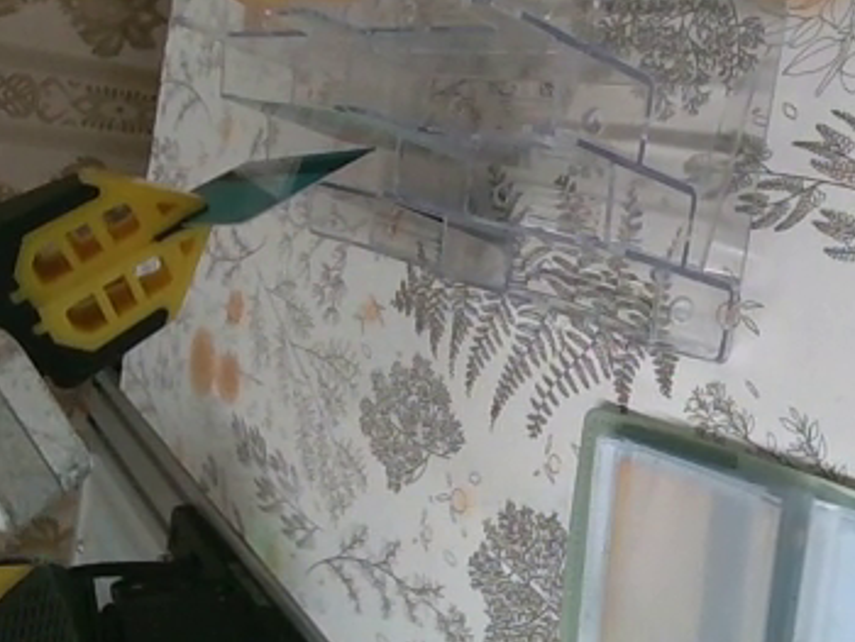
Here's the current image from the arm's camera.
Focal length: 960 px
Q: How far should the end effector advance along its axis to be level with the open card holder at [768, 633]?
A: Approximately 10.5 centimetres.
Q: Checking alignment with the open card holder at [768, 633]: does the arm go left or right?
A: It's right for the open card holder at [768, 633].
